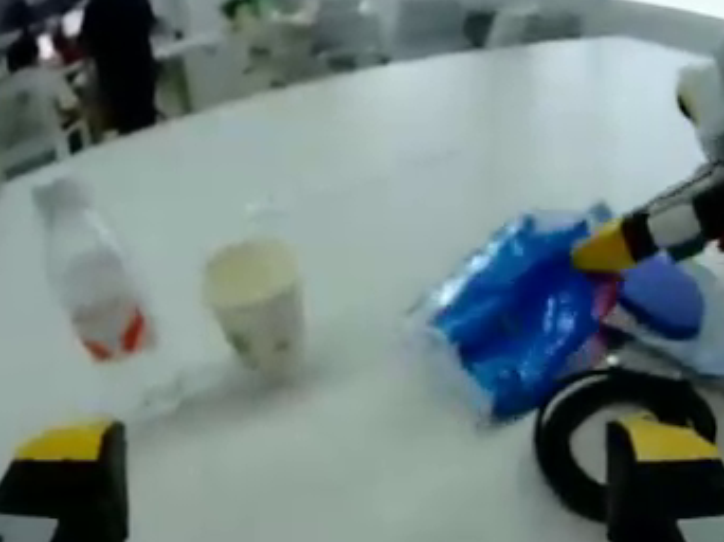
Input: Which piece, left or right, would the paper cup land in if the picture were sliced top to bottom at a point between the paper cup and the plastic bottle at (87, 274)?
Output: right
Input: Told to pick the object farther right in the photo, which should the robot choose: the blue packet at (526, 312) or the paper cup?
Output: the blue packet
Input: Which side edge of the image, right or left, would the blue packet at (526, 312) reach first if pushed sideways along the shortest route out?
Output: right
